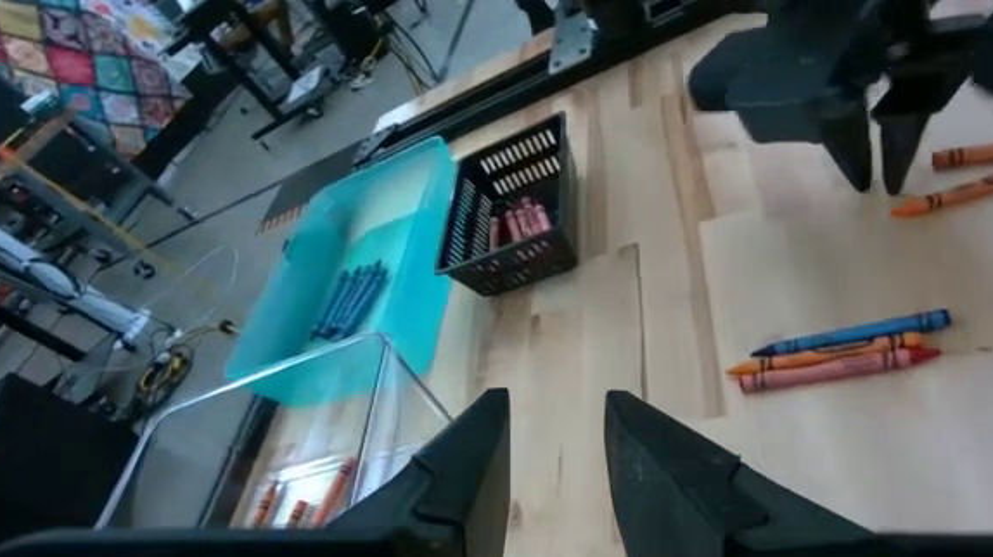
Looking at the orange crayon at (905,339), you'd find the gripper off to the left in this shot.
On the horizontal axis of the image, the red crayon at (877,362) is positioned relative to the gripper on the right.
